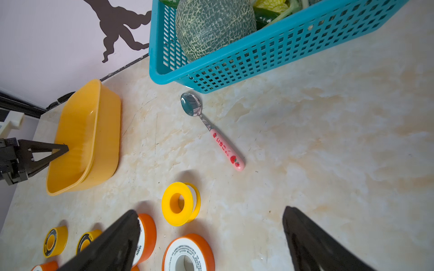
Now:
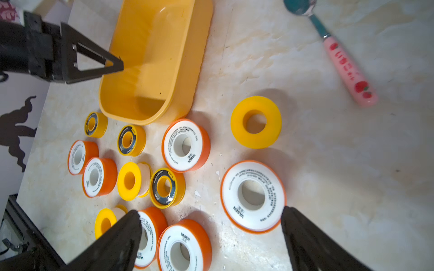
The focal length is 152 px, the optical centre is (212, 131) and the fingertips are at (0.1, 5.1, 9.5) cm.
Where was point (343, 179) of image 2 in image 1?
[244, 229]
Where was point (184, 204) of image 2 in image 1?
out of view
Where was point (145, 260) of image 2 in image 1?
out of view
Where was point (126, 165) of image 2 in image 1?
out of view
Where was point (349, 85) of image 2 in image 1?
[228, 159]
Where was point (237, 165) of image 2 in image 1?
[171, 245]
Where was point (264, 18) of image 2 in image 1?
[177, 120]
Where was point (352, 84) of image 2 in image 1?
[229, 158]
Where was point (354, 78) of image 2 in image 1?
[228, 155]
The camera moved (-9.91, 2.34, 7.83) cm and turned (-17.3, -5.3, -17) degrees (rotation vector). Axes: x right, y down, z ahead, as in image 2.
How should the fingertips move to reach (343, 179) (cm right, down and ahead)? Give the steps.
Match in image 1: (244, 229)
Lens distortion: small
Corrected for the turn = (244, 229) rotated by (17.3, 5.3, 17) degrees = (233, 181)
Parallax in x = 233 - 343 = -110 px
Pixels from centre = 233 - 212 = 21 px
Depth = (focal length * move right - pixels from centre * move ahead) / parallax = (152 * (-9.91) - 21 * 7.83) / (-110) = (-1506.32 - 164.43) / (-110) = -1670.75 / (-110) = 15.2 cm
Right of the camera ≈ 13.1 cm
Down from the camera ≈ 4.5 cm
From the fingertips = (right, down, depth) - fingertips = (13.1, 4.5, 15.2) - (0.1, 5.1, 9.5) = (13.0, -0.6, 5.7) cm
Would the fingertips close on that exact spot? no
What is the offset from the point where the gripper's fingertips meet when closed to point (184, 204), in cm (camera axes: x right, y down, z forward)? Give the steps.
Match in image 1: out of view, so can't triangulate
Depth ≈ 23.0 cm
Right of the camera ≈ -4.2 cm
Down from the camera ≈ 10.3 cm
From the fingertips = (right, down, depth) - fingertips = (-4.2, 10.3, 23.0) - (0.1, 5.1, 9.5) = (-4.3, 5.2, 13.5) cm
Would the fingertips close on that exact spot? no
